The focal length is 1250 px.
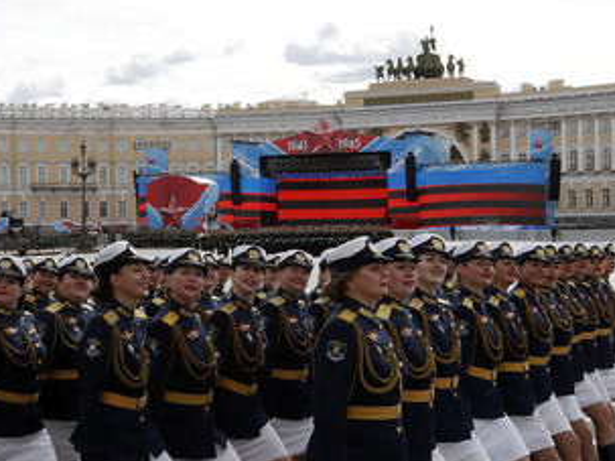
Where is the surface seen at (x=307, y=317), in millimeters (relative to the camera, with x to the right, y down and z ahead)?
(-7, 607, 8739)

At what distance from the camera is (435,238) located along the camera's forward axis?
28.0ft

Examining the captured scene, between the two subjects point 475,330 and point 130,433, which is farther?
point 475,330

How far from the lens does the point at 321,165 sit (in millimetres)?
51246

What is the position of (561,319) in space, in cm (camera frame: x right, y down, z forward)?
(184, 65, 935)

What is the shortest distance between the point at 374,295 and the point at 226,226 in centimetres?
5049

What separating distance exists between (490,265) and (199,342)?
2311 mm

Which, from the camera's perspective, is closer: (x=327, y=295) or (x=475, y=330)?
(x=327, y=295)

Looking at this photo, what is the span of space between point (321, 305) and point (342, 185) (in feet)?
140

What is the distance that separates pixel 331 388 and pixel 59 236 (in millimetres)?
69086

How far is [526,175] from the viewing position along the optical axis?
4781 centimetres

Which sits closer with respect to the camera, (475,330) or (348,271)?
(348,271)

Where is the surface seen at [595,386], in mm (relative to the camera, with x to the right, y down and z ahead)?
(2254, 1230, 10129)

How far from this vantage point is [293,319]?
28.1ft

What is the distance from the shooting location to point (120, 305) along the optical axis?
700cm

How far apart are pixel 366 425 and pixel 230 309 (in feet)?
7.69

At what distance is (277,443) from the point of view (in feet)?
26.4

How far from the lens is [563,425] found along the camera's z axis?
8.73m

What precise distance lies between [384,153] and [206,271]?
41987mm

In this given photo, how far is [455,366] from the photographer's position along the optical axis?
7.04 meters

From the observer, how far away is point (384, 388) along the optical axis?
594 centimetres
